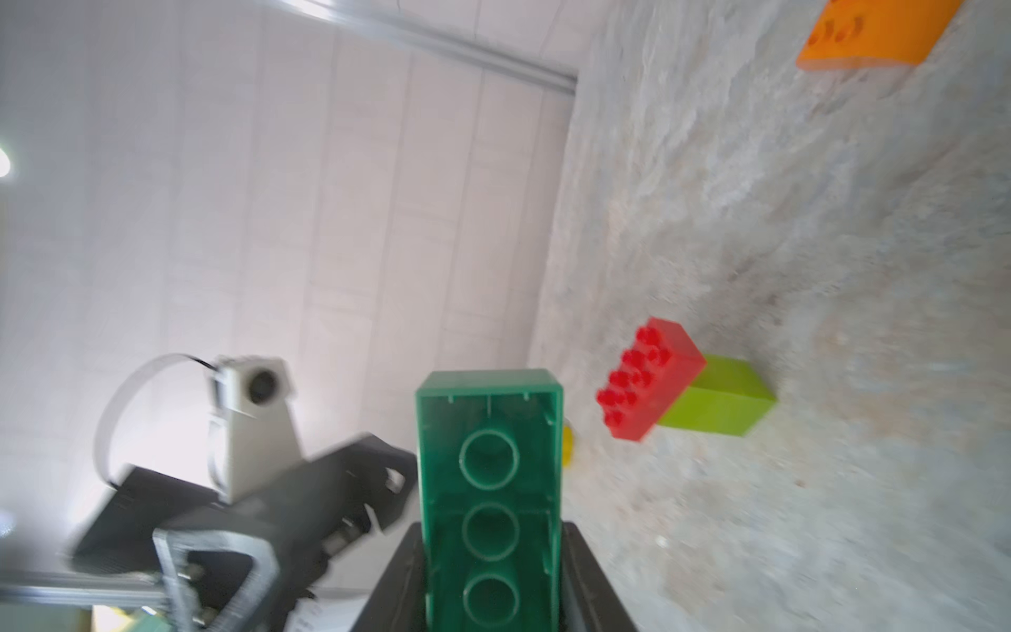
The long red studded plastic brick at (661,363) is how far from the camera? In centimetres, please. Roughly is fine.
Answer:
18 cm
